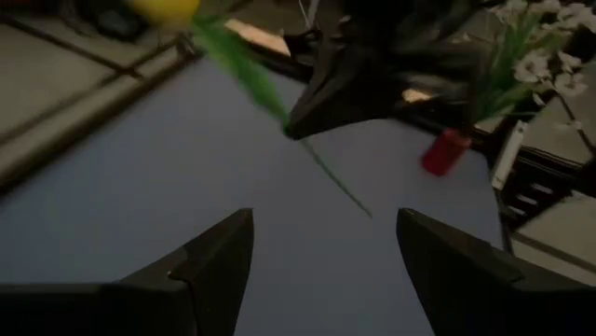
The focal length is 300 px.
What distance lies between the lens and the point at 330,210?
49.8 cm

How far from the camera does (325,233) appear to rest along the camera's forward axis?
1.527 ft

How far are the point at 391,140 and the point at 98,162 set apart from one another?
0.556 meters

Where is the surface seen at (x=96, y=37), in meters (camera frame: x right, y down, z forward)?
(-1.433, -0.933, 2.099)

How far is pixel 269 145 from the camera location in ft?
1.860

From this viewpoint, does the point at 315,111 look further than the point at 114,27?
No

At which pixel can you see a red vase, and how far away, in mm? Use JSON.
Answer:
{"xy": [446, 151], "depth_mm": 585}

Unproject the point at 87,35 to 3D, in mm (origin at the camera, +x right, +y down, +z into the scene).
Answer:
(-1496, -956, 2104)

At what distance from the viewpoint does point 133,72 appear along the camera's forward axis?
76.50 inches

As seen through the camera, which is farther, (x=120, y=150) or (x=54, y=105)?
(x=54, y=105)

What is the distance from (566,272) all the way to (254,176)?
2010 mm

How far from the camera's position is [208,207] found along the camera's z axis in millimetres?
449

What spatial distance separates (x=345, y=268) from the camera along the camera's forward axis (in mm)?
434

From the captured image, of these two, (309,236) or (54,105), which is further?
(54,105)

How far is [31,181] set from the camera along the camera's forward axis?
41.2 centimetres

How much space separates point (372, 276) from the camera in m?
0.436

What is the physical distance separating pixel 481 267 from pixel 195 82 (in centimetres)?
67.3

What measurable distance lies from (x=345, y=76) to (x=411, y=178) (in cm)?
43.4
